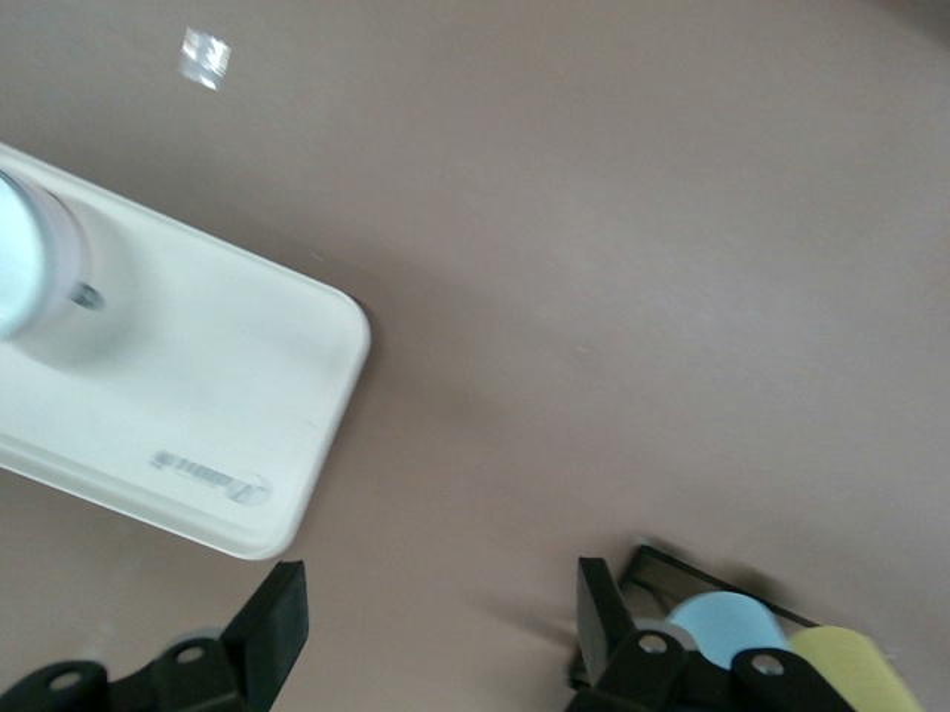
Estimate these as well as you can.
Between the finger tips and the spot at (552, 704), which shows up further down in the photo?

the spot at (552, 704)

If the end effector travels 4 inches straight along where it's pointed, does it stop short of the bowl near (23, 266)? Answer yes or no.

yes

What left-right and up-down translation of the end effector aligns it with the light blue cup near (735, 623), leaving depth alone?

right by 6.7 inches, then down by 4.7 inches

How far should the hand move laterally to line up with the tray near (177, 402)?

left by 8.4 inches

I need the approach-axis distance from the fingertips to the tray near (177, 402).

~10.1 inches

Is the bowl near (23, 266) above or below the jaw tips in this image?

above

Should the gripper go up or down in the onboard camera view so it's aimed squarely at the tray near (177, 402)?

up

